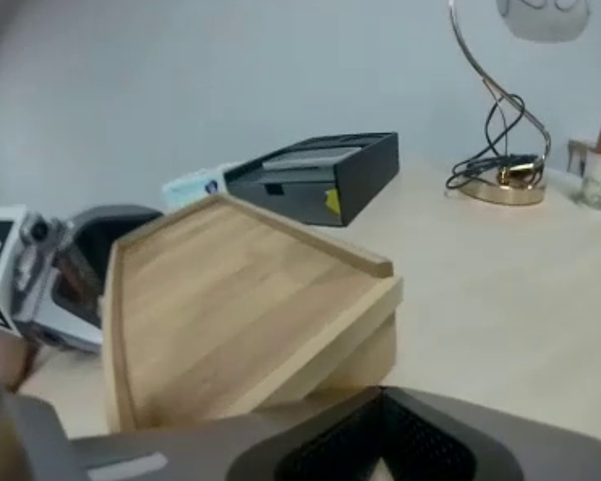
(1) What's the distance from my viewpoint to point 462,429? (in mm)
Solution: 51 millimetres
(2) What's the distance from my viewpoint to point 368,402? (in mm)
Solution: 84 millimetres
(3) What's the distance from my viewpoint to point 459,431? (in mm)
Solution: 50 millimetres
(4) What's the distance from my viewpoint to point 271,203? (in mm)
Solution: 366 millimetres
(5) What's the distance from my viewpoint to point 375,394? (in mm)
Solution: 88 millimetres
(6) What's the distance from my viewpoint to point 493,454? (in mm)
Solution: 36 millimetres
